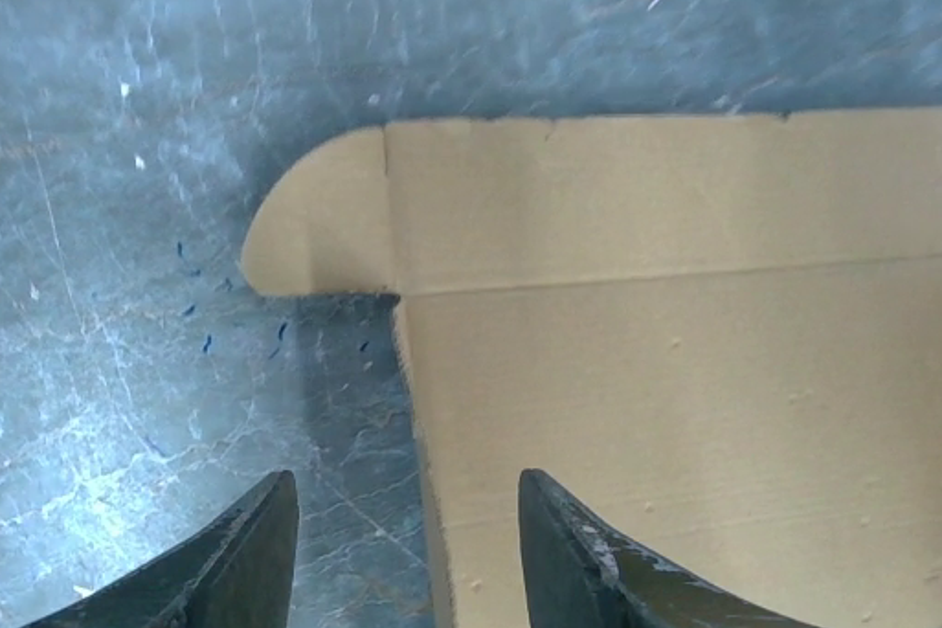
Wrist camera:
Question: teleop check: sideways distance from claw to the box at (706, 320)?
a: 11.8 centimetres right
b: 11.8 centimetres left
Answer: a

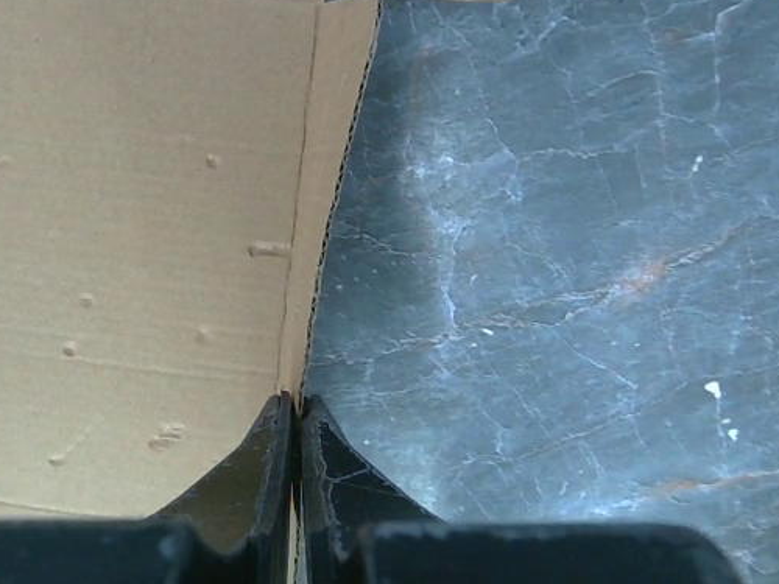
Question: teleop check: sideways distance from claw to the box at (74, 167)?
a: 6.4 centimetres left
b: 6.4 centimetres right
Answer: a

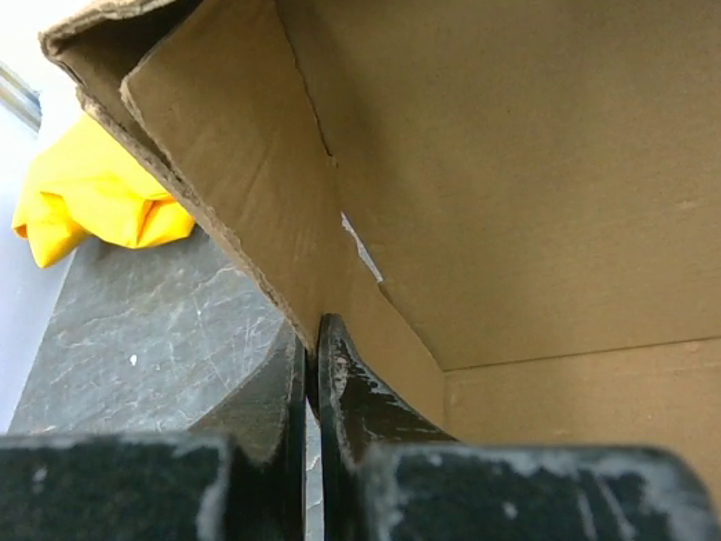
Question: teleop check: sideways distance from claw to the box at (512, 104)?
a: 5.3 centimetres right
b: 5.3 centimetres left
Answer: a

